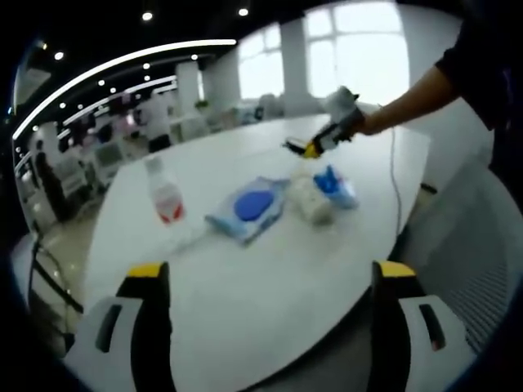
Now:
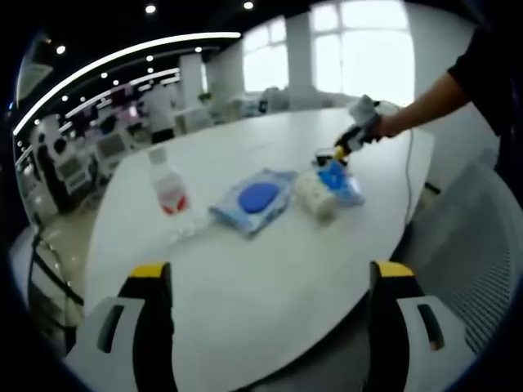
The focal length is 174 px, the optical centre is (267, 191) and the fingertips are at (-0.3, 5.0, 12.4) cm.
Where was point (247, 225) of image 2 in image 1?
[243, 233]
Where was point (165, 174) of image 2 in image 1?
[162, 183]
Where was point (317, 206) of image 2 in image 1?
[313, 211]
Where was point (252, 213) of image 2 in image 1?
[248, 221]
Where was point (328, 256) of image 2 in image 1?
[324, 260]
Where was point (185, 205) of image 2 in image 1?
[182, 213]
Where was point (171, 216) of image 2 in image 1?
[168, 224]
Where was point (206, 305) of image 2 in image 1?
[204, 310]
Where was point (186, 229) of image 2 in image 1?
[183, 237]
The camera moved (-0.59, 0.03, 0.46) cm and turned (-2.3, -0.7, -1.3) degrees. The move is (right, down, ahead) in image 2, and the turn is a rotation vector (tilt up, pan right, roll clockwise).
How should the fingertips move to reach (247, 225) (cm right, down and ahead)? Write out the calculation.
In image 1: (243, 233)
Lens distortion: small
Without the rotation = (243, 233) rotated by (2.3, 0.7, 1.3) degrees = (245, 225)
Parallax in x = 245 - 247 = -2 px, too small to triangulate
Estimated depth ≈ 31.0 cm
Right of the camera = (x - centre x) * depth / focal length = (247 - 267) * 31.0 / 174 = -3.6 cm
Down from the camera = (y - centre y) * depth / focal length = (225 - 191) * 31.0 / 174 = 6.1 cm
Offset = (right, down, depth) - fingertips = (-3.6, 6.1, 31.0) - (-0.3, 5.0, 12.4) = (-3.3, 1.1, 18.6) cm
Would closing now pinch that exact spot? no
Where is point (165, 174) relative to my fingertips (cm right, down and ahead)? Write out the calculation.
In image 1: (162, 183)
Lens distortion: too large to triangulate
Estimated depth ≈ 23.4 cm
Right of the camera ≈ -15.8 cm
Down from the camera ≈ -2.7 cm
Offset = (right, down, depth) - fingertips = (-15.8, -2.7, 23.4) - (-0.3, 5.0, 12.4) = (-15.5, -7.7, 11.0) cm
Would closing now pinch that exact spot? no
